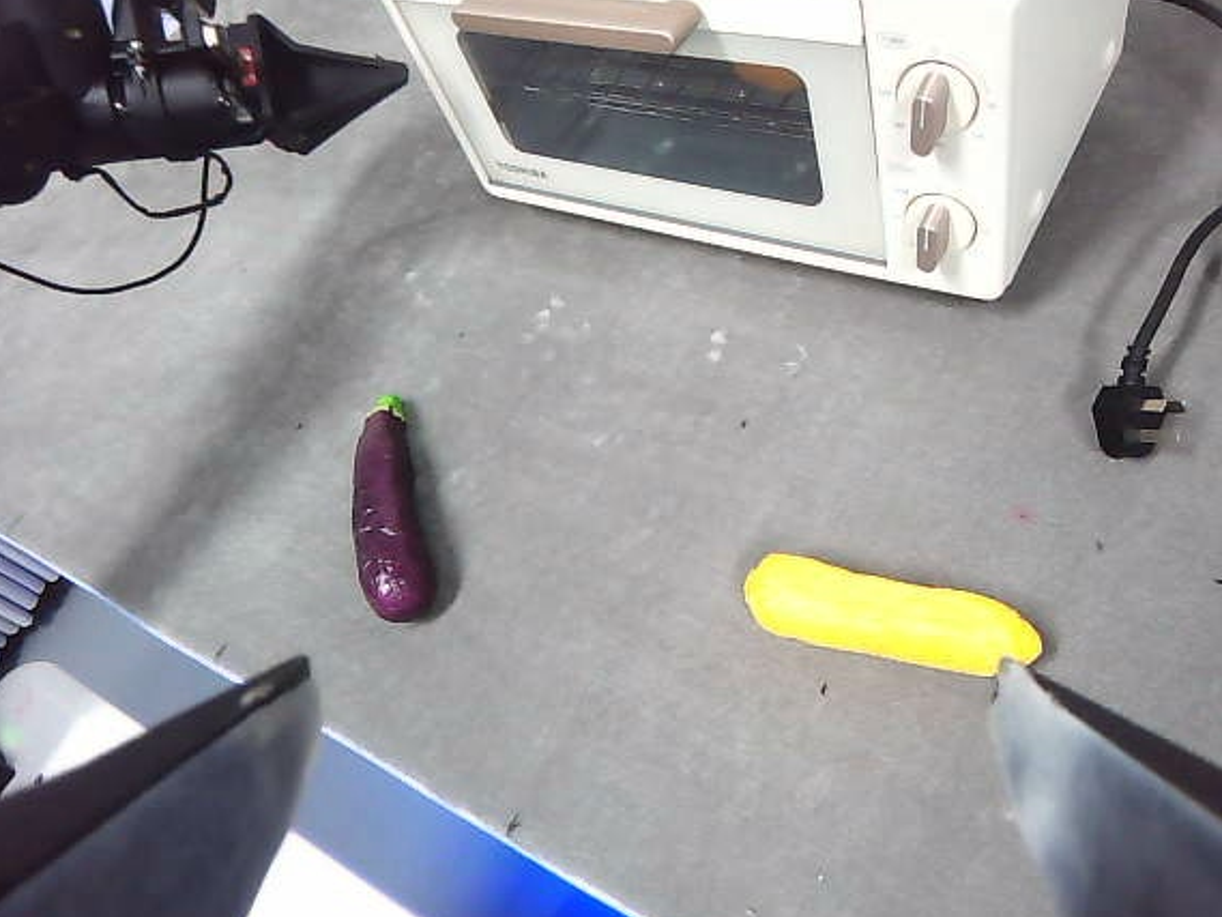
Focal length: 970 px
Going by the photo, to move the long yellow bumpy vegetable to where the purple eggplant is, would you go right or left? Left
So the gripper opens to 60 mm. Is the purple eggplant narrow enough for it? Yes
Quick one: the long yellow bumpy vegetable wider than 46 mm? No
